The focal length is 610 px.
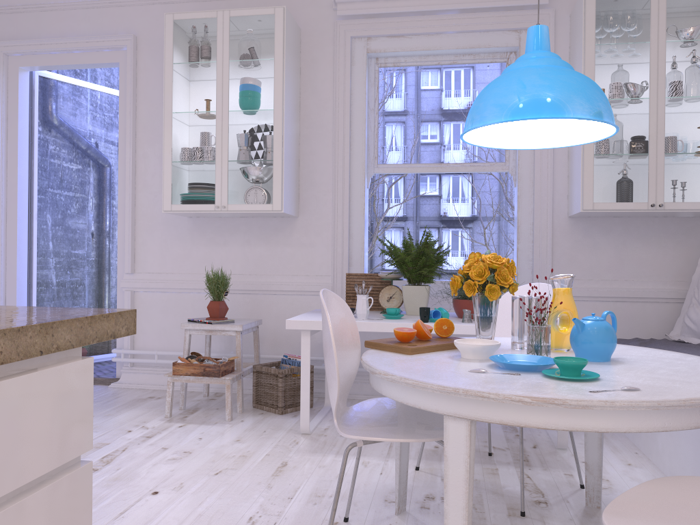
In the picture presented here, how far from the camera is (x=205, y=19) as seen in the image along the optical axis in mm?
3919

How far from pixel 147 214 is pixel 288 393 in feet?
5.68

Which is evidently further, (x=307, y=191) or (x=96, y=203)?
(x=96, y=203)

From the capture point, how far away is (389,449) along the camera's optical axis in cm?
301

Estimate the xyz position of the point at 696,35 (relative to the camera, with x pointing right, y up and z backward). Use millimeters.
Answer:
(1969, 1286, -3441)

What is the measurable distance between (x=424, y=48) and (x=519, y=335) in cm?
264

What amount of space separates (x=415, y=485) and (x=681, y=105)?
2.61 m

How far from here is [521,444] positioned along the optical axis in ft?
7.49

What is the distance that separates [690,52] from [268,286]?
9.72 ft

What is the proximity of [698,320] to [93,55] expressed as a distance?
4459 millimetres

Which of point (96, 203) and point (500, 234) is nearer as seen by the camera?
point (96, 203)

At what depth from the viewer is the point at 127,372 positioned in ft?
14.5

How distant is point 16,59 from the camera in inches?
182

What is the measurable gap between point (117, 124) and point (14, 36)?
3.54 feet

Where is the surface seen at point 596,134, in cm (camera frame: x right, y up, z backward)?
(96, 50, -236)

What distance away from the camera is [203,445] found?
304 cm

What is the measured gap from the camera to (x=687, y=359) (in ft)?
6.39

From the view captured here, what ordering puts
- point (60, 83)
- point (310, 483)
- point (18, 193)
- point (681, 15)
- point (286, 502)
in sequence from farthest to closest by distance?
point (60, 83) > point (18, 193) > point (681, 15) > point (310, 483) > point (286, 502)

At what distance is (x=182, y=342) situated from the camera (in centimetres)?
437

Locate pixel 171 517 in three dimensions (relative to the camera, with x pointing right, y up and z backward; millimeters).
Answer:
(-644, -920, -2185)

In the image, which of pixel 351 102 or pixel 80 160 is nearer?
pixel 351 102

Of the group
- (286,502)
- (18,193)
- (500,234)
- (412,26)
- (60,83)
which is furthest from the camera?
(500,234)

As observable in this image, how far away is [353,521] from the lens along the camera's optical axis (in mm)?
2173
